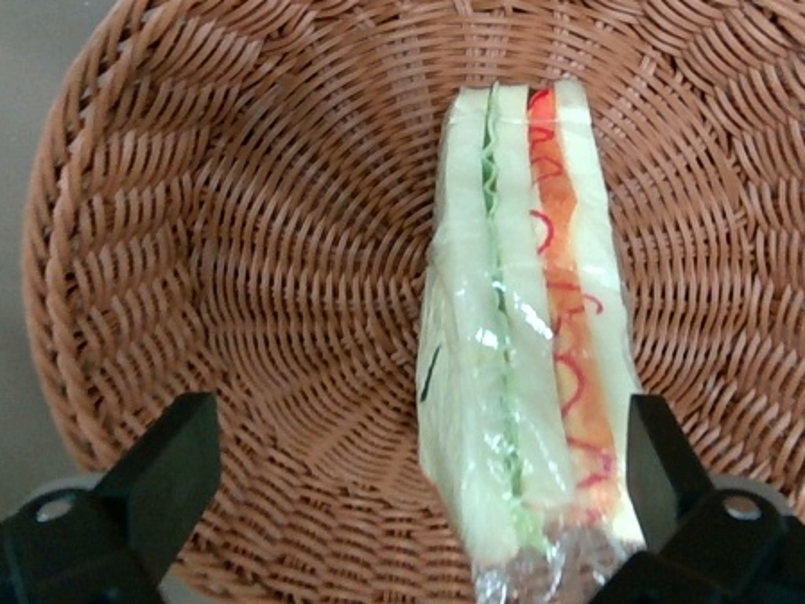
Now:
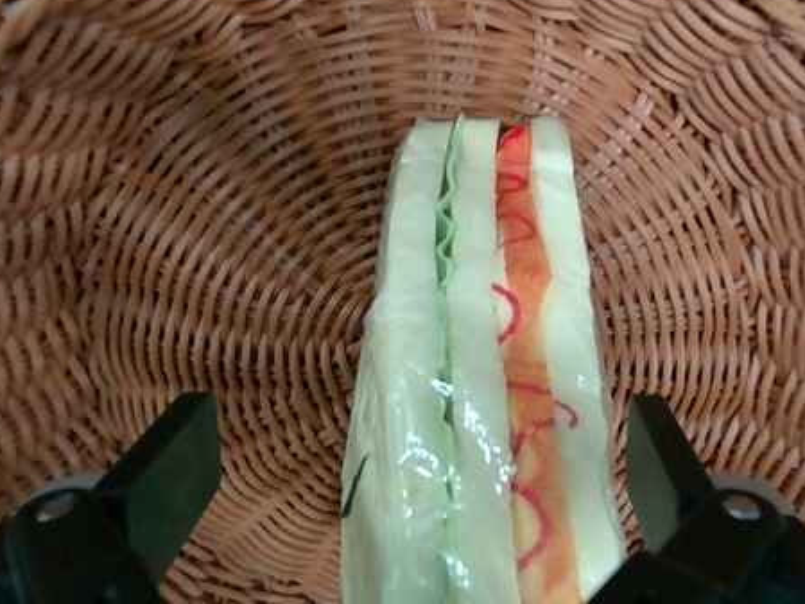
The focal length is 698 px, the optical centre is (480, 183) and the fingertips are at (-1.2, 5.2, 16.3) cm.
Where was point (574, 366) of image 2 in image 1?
[598, 268]
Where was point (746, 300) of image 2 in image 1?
[745, 228]
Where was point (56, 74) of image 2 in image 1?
[176, 66]
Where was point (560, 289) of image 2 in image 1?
[584, 211]
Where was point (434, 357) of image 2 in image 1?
[489, 265]
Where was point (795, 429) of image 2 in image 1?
[791, 334]
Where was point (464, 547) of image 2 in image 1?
[520, 392]
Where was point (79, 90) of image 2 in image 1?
[192, 79]
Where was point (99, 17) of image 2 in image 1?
[211, 17]
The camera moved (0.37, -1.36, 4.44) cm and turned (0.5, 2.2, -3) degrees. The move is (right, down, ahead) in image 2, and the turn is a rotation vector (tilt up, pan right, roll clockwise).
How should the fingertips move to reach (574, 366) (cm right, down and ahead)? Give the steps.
In image 1: (598, 268)
Lens distortion: small
Without the rotation = (598, 268) rotated by (-0.5, -2.2, 3) degrees = (566, 279)
Disparity in y = 279 - 366 = -87 px
Pixels from centre = 279 - 183 = 96 px
Depth = (focal length · move down - pixels from centre · move ahead) / disparity = (698 · (-1.36) - 96 · 4.44) / (-87) = (-949.28 - 426.24) / (-87) = -1375.52 / (-87) = 15.8 cm
Right of the camera = (x - centre x) · depth / focal length = (574 - 480) · 15.8 / 698 = 2.1 cm
Down from the camera = (y - centre y) · depth / focal length = (366 - 183) · 15.8 / 698 = 4.1 cm
Offset = (right, down, depth) - fingertips = (2.1, 4.1, 15.8) - (-1.2, 5.2, 16.3) = (3.3, -1.1, -0.5) cm
If I closed now, would that point be between the fingertips? maybe
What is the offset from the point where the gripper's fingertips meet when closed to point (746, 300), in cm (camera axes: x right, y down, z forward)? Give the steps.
In image 1: (745, 228)
Lens distortion: small
Without the rotation = (745, 228) rotated by (-0.5, -2.2, 3) degrees = (712, 246)
Disparity in y = 246 - 300 = -54 px
Pixels from centre = 246 - 183 = 63 px
Depth = (focal length · move down - pixels from centre · move ahead) / disparity = (698 · (-1.36) - 63 · 4.44) / (-54) = (-949.28 - 279.72) / (-54) = -1229 / (-54) = 22.8 cm
Right of the camera = (x - centre x) · depth / focal length = (746 - 480) · 22.8 / 698 = 8.7 cm
Down from the camera = (y - centre y) · depth / focal length = (300 - 183) · 22.8 / 698 = 3.8 cm
Offset = (right, down, depth) - fingertips = (8.7, 3.8, 22.8) - (-1.2, 5.2, 16.3) = (9.9, -1.4, 6.5) cm
If I closed now, would that point be between the fingertips? no
